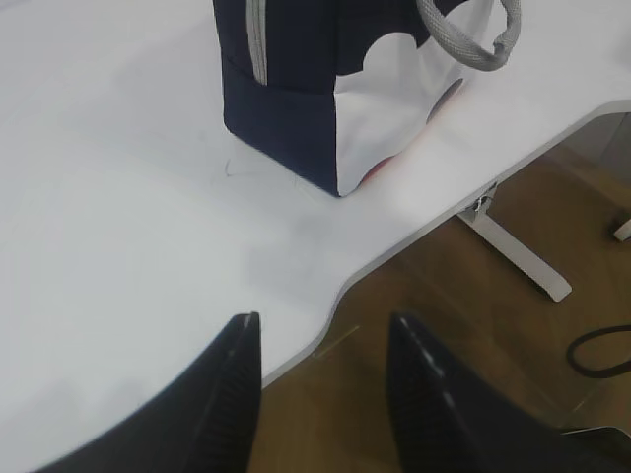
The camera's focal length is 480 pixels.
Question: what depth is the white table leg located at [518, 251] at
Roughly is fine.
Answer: 1253 mm

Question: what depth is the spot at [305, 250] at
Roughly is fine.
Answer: 397 mm

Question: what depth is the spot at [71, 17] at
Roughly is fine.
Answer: 639 mm

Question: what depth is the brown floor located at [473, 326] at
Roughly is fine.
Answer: 1167 mm

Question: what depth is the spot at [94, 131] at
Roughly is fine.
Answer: 498 mm

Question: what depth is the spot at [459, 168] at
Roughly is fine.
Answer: 446 mm

